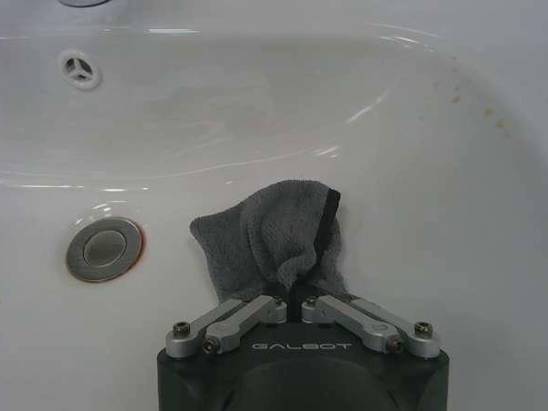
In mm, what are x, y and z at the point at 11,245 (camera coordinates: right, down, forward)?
(-207, 32, 278)

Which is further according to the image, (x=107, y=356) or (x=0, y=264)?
(x=0, y=264)

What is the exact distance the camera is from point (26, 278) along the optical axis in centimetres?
26.5

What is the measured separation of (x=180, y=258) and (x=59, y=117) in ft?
0.469

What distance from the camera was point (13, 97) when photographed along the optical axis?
262 millimetres

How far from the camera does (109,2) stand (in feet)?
0.833

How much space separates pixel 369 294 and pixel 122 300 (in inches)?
6.78

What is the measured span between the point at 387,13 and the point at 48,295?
31.0 centimetres

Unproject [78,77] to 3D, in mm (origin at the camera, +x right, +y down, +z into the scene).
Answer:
(-140, -92, 254)

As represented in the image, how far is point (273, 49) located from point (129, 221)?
0.173 metres

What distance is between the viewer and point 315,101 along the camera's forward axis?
10.09 inches

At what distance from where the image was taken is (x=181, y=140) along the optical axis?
28.2cm

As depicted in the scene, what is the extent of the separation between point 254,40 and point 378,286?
0.181 metres

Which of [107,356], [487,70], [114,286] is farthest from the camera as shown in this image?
[114,286]

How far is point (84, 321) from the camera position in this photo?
0.247m

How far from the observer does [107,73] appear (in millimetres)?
252

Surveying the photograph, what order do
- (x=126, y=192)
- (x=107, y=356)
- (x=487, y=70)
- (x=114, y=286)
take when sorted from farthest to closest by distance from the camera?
(x=126, y=192)
(x=114, y=286)
(x=107, y=356)
(x=487, y=70)

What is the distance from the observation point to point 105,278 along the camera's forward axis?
26.5 cm

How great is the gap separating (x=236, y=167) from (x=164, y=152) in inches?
2.36

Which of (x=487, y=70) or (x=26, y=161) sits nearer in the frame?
(x=487, y=70)

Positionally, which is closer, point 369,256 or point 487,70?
point 487,70

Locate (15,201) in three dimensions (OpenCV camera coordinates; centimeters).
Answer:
(-21.4, -0.3, 29.1)

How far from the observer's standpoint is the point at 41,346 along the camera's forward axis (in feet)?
0.777
